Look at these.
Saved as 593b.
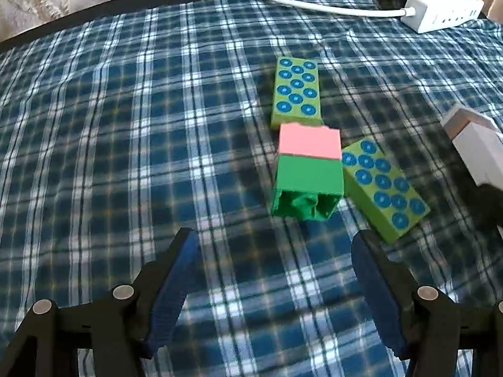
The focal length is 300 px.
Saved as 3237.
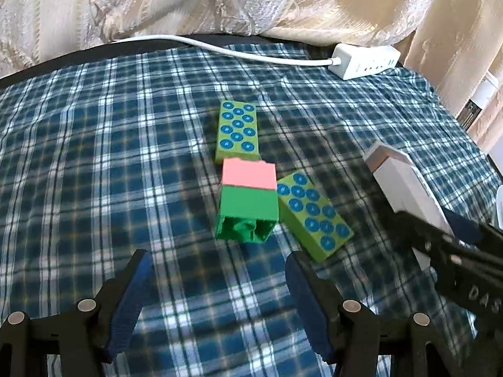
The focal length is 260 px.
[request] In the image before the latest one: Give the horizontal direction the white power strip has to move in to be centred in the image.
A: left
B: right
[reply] A
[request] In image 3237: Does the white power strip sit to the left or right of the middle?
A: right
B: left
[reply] A
